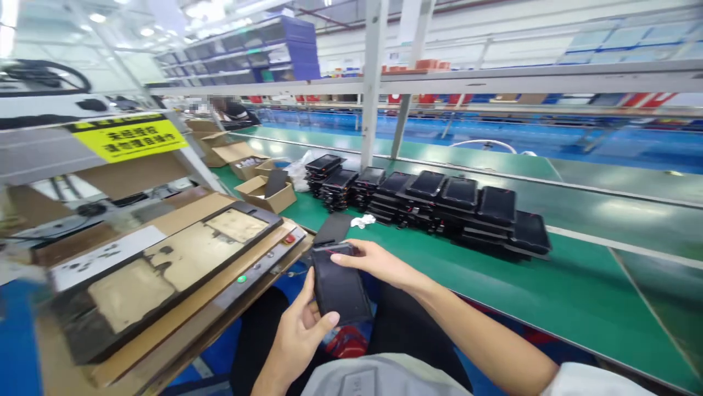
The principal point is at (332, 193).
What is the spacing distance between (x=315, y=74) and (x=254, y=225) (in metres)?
0.905

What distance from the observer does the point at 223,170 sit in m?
1.213

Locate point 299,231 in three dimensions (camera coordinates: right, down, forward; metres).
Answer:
(-0.111, 0.168, 0.572)

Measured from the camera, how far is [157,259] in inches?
15.37

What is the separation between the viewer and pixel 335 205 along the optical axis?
0.685m

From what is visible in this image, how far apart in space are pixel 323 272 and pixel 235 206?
1.344 ft

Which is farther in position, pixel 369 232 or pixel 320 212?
pixel 320 212

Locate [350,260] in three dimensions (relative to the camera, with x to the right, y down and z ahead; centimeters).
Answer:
(3.0, 15.1, 29.0)

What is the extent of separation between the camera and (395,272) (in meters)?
0.273

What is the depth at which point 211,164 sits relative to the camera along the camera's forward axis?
1.150m

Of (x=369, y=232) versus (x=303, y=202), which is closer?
(x=369, y=232)

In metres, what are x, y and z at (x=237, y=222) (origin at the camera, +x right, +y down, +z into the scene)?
(-0.273, 0.111, 0.490)

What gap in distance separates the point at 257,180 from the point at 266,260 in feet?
1.516

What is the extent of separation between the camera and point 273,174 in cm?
73.9

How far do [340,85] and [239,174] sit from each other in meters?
0.719

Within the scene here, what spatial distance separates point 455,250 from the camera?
562 mm

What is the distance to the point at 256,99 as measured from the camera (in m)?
5.228

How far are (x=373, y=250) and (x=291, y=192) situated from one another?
1.713ft

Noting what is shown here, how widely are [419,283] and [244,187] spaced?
0.715 metres

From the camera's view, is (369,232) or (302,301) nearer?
(302,301)

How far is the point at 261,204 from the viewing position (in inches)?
26.16

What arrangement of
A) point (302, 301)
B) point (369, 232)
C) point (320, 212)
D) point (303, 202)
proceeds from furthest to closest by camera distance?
1. point (303, 202)
2. point (320, 212)
3. point (369, 232)
4. point (302, 301)

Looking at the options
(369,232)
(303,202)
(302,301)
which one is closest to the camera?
(302,301)
